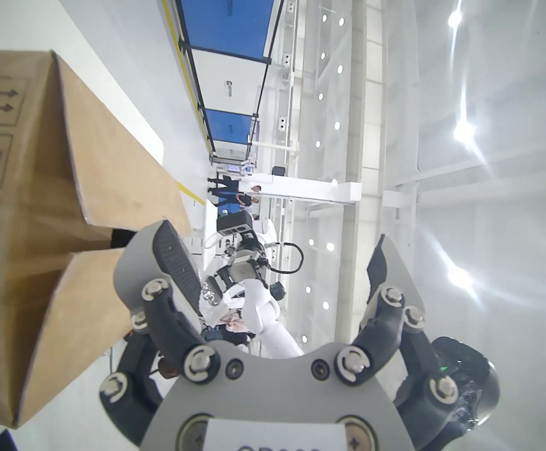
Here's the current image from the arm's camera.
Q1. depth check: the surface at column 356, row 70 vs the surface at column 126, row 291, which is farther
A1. surface at column 356, row 70

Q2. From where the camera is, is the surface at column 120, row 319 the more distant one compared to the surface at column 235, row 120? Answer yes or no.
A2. No.

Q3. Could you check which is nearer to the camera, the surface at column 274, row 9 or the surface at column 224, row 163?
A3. surface at column 274, row 9

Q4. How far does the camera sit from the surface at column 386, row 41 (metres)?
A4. 4.9

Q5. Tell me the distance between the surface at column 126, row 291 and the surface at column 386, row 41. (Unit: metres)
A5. 7.4

